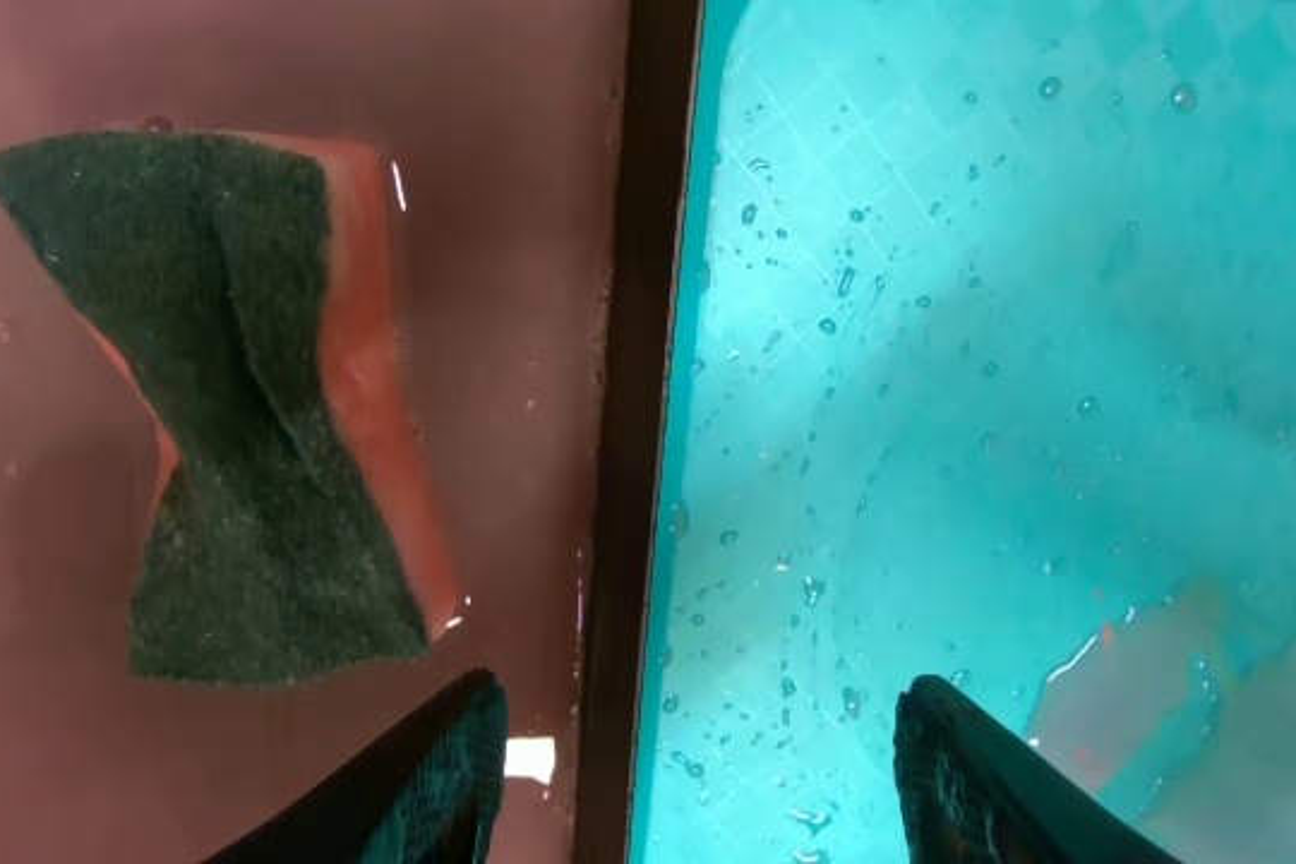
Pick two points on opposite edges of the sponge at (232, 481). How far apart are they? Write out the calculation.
Real size ≈ 8.8 cm
Endpoints: (173, 132), (267, 683)
Apparent size = √((267 − 173)² + (683 − 132)²) = 559 px
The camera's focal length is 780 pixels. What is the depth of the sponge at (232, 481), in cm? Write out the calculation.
Depth = focal length × real size / apparent size = 780 × 8.8 / 559 = 12.3 cm
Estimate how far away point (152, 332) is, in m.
0.12
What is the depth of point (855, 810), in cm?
19.3
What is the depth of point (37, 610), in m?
0.15
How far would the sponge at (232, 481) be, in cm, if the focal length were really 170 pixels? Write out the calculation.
Depth = focal length × real size / apparent size = 170 × 8.8 / 559 = 2.7 cm
